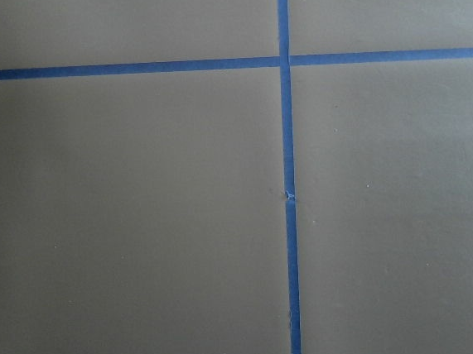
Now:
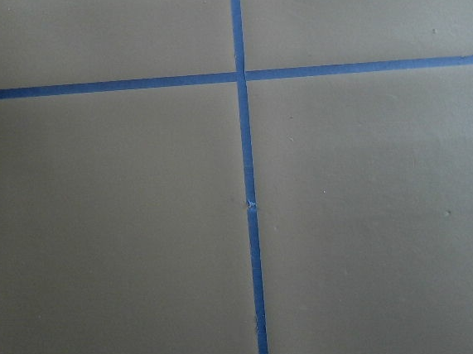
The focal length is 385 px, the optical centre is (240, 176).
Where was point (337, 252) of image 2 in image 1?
[378, 250]
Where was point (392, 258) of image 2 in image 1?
[435, 258]
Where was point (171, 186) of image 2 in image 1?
[208, 174]
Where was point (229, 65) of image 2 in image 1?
[272, 49]
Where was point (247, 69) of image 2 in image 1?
[291, 54]
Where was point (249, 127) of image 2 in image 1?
[291, 115]
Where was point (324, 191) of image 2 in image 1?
[367, 185]
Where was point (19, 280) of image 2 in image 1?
[50, 264]
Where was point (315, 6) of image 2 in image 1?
out of view
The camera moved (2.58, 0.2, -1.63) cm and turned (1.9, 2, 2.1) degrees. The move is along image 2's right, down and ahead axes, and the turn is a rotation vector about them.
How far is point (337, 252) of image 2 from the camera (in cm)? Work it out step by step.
In image 1: (378, 250)
Lens distortion: small
Without the rotation = (378, 250) rotated by (-1.9, -2, -2.1) degrees = (367, 258)
Disparity in x = 367 - 337 = 30 px
Pixels from centre = 367 - 240 = 127 px
Depth = (focal length * move right - pixels from centre * move ahead) / disparity = (385 * 2.58 - 127 * (-1.63)) / 30 = (993.3 - (-207.01)) / 30 = 1200.31 / 30 = 40.0 cm
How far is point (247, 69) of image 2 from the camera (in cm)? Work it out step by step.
In image 1: (291, 54)
Lens distortion: small
Without the rotation = (291, 54) rotated by (-1.9, -2, -2.1) degrees = (273, 67)
Disparity in x = 273 - 247 = 26 px
Pixels from centre = 273 - 240 = 33 px
Depth = (focal length * move right - pixels from centre * move ahead) / disparity = (385 * 2.58 - 33 * (-1.63)) / 26 = (993.3 - (-53.79)) / 26 = 1047.09 / 26 = 40.3 cm
